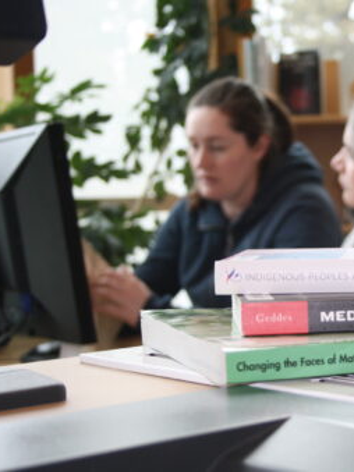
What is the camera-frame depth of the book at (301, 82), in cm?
300.4
